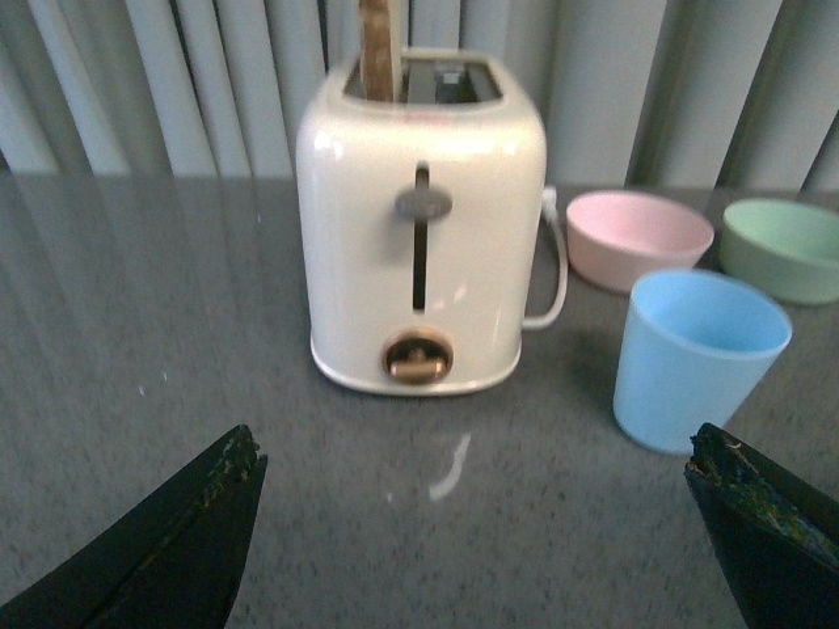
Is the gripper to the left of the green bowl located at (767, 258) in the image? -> Yes.
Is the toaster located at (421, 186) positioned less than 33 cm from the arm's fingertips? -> Yes.
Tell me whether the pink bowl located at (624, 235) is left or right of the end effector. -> right
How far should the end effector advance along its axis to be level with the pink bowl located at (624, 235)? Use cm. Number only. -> 38.1
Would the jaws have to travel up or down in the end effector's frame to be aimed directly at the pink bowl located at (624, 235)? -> down
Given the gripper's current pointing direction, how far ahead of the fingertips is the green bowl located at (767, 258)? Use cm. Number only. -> 29.4
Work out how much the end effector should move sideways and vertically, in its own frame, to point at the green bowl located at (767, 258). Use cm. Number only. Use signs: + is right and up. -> 26.1, -8.9
